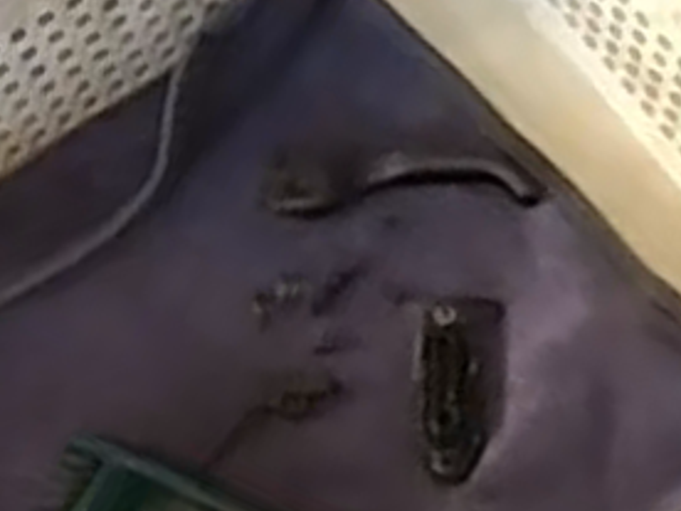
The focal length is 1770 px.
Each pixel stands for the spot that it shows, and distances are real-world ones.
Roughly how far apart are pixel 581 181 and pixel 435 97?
5.6 centimetres

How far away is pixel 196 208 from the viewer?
57.0 cm

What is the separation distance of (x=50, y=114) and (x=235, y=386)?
11.0 centimetres

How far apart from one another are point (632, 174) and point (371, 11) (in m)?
0.104

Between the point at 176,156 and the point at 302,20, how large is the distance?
6.4cm

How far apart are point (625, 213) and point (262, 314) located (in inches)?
4.74

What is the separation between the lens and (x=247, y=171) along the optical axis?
1.875 feet

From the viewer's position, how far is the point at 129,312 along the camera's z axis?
567 millimetres

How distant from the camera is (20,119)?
0.566m

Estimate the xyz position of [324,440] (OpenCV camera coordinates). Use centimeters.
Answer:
(-0.5, 5.7, 54.2)

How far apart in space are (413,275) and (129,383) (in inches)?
3.79

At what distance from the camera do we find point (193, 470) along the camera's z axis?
532mm

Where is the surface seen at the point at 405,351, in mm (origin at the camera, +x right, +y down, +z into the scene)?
(20, 30, 549)

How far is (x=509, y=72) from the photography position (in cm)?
58.3

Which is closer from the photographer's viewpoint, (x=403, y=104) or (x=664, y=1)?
(x=664, y=1)

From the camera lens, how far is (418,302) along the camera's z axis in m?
0.548

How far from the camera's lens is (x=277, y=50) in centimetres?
58.1

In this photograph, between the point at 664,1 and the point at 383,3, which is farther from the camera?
the point at 383,3

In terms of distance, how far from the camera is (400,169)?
558 mm

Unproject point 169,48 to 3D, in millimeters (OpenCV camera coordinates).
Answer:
(-55, -66, 571)

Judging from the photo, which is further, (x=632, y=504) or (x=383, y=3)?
(x=383, y=3)
